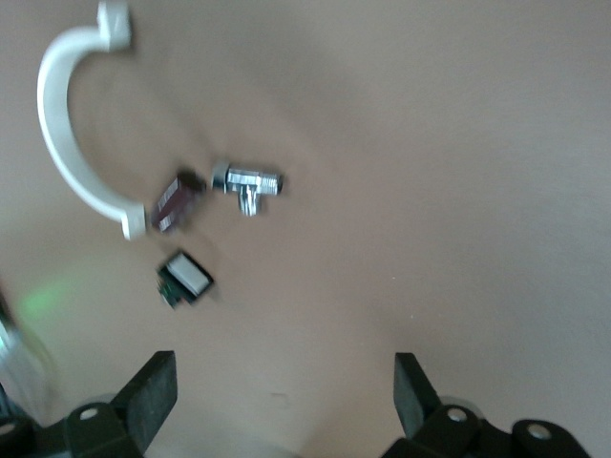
sideways alignment to the dark brown block at <173, 202>	left: 11.0 cm
gripper-frame in-plane end effector move to the small metal fitting at <245, 182>	left: 4.2 cm and up: 9.1 cm
the white curved clip at <56, 125> approach-axis distance ahead of gripper	19.5 cm
jaw alignment to the white curved clip at <56, 125>	left: 22.8 cm and up: 14.7 cm
hand lateral shift for the small white-faced switch at <187, 279>	left: 10.9 cm
